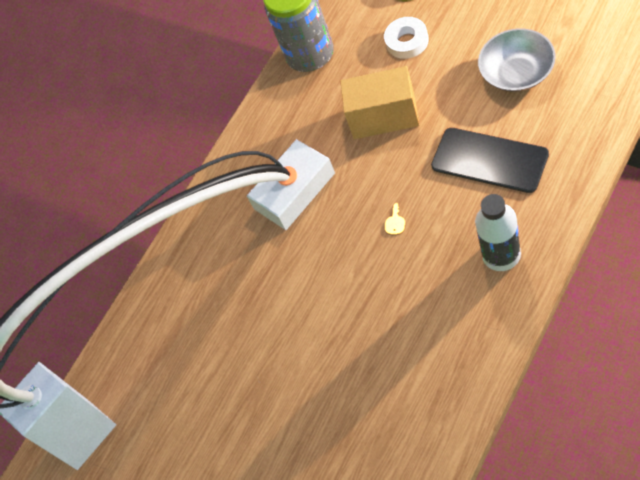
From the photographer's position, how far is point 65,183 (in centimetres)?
280.5

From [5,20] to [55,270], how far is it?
2187mm

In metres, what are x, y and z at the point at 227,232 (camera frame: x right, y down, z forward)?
(-0.135, -0.011, 1.494)

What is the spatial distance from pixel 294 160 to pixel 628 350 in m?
1.091

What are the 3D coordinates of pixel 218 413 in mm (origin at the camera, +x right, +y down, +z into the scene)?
(-135, 230, 1364)

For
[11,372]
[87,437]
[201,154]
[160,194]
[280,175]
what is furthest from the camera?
[201,154]

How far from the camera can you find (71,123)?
2.901 meters

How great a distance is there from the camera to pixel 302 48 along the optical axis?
1.542 m

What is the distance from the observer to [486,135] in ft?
4.790

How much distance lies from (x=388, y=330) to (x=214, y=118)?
154.4cm

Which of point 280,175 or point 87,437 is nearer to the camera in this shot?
point 87,437

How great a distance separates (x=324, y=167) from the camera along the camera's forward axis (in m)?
1.466

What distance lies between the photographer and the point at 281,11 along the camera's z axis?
1.477 m

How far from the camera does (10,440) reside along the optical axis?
2473 mm

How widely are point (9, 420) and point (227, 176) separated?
0.412m

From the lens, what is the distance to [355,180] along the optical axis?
1.485 m

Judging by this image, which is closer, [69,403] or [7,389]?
[7,389]

